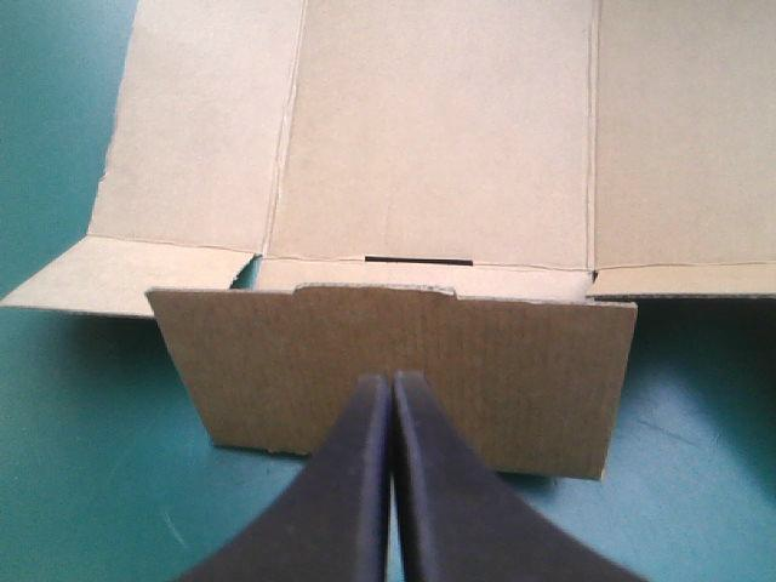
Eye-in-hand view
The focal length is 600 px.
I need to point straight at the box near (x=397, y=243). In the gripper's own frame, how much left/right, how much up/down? right: 9 millimetres, down: 40 millimetres
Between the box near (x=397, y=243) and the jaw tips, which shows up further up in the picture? the box near (x=397, y=243)
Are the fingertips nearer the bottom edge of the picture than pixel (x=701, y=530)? no
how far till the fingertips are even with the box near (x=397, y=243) 224 millimetres
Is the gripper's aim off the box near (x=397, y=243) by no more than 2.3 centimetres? no
